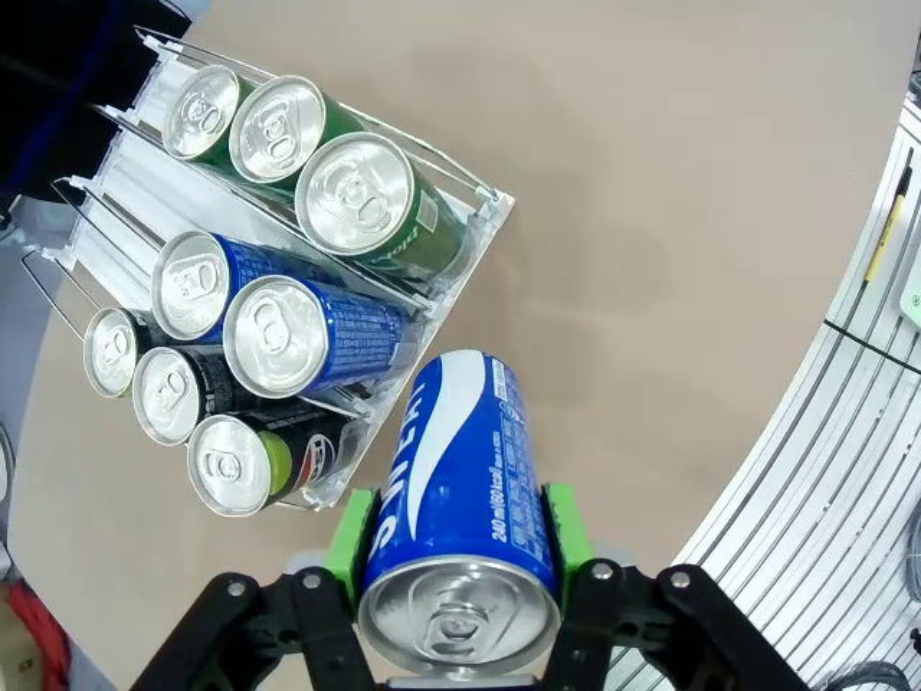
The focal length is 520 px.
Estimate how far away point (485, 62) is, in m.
0.331
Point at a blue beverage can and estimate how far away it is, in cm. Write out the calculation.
Pixel: (298, 337)
Endpoints: (306, 281), (327, 386)
Size in pixels = sqrt((327 - 306)^2 + (386 - 281)^2) = 107 px
Physical size: about 4.6 cm
Depth = focal length * physical size / size in pixels = 520 * 4.6 / 107 = 22.4 cm
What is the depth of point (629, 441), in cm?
32.0
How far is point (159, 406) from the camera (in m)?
0.243
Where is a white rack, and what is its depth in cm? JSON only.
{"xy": [125, 229], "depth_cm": 39.0}
